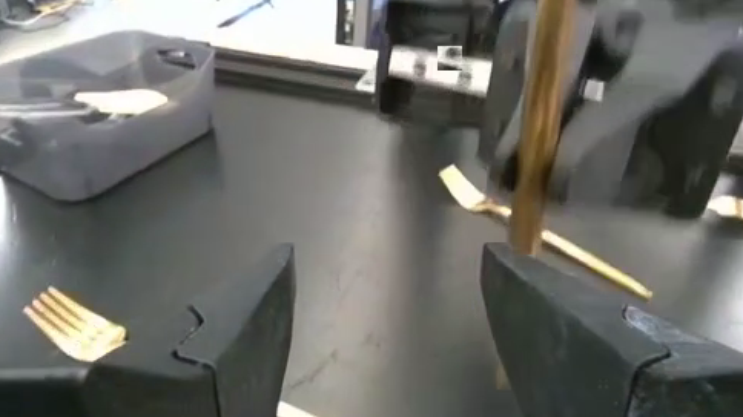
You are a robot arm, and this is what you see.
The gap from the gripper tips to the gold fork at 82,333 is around 0.27 m.
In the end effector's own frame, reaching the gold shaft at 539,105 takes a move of 0.03 m right, 0.03 m up and 0.01 m forward.
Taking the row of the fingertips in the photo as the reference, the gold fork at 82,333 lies below it.
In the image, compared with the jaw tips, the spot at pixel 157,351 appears lower.
